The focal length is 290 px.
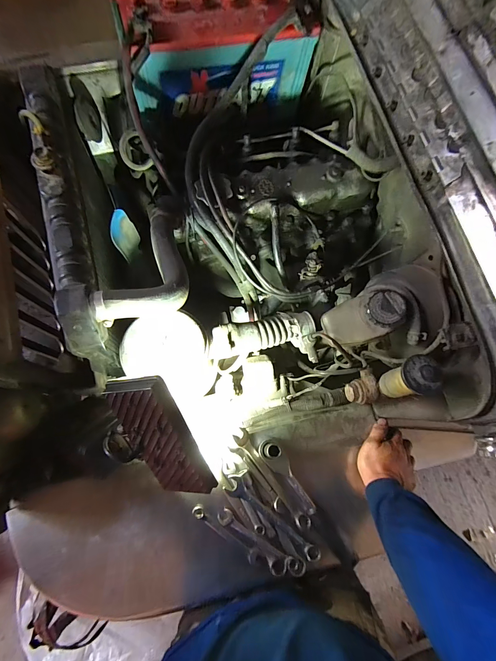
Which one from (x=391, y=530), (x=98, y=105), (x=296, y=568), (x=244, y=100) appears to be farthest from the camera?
(x=98, y=105)

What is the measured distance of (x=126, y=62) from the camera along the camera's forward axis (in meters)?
0.598

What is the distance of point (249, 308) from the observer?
65.2 cm

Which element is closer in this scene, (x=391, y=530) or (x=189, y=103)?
(x=391, y=530)

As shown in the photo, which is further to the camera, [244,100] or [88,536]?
[244,100]

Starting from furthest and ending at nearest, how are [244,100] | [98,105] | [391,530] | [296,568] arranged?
1. [98,105]
2. [244,100]
3. [296,568]
4. [391,530]

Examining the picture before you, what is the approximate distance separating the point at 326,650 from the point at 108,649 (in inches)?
51.80

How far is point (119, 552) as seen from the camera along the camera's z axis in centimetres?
44.8

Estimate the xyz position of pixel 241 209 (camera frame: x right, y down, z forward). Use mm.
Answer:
(-18, -246, 647)

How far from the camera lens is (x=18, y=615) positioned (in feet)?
3.096

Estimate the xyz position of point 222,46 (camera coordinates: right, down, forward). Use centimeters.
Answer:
(-5.8, -56.5, 65.6)

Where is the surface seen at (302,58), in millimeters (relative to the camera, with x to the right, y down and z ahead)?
(113, -587, 722)

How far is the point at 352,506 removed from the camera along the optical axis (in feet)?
1.708

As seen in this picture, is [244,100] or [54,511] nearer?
[54,511]

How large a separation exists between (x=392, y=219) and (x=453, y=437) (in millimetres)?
665

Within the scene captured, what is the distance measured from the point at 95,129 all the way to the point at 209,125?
0.331 metres

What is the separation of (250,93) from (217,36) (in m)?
0.131

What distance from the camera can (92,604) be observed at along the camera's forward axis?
42.6 cm

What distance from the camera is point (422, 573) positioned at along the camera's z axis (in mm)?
315

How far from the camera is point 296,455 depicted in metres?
0.525

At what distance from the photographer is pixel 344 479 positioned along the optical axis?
537 millimetres

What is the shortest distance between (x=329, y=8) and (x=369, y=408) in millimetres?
819

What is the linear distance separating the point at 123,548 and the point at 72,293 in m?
0.438
